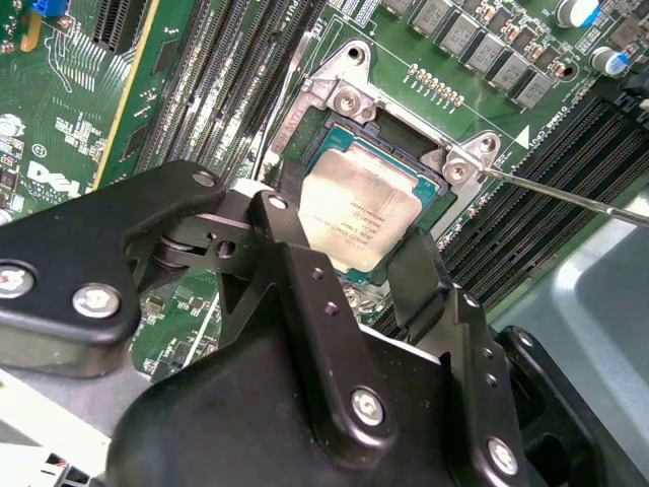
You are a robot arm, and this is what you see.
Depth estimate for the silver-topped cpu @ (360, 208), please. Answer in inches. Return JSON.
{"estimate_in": 5.9}

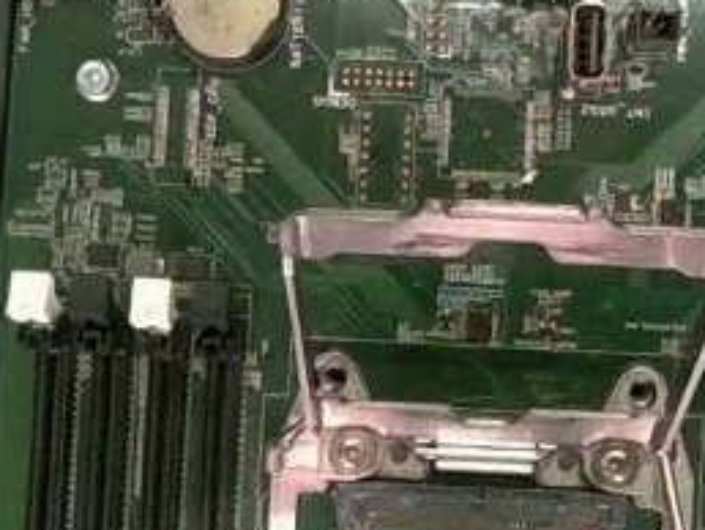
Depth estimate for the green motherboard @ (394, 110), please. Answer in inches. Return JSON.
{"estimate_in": 7.8}

